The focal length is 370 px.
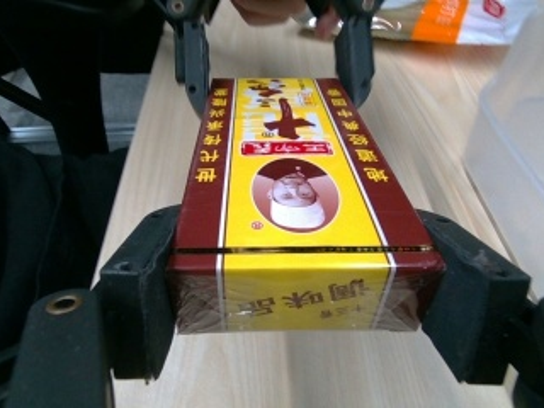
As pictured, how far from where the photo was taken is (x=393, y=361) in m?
0.170

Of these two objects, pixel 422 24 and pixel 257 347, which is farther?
pixel 422 24

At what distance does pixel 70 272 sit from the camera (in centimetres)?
27.6

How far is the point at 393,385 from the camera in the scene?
0.164 metres

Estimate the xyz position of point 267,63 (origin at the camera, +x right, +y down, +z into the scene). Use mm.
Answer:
(-4, -128, 337)

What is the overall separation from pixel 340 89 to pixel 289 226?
0.103 meters

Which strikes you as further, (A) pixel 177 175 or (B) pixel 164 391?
(A) pixel 177 175

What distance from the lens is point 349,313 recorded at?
80 millimetres

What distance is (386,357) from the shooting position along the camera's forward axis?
171 mm

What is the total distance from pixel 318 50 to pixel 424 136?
0.143m

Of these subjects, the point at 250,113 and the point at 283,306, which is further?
the point at 250,113

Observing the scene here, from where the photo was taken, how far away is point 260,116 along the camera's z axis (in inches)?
5.20

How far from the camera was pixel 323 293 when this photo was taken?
2.97 inches

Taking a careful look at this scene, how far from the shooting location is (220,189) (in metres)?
0.089

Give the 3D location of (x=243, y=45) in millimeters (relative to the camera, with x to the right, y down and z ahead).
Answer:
(-28, -156, 361)

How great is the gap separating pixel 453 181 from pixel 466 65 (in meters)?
0.145

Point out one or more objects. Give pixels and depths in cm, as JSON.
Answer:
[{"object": "box", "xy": [293, 211], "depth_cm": 8.4}]

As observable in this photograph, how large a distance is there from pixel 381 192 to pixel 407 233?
0.014m
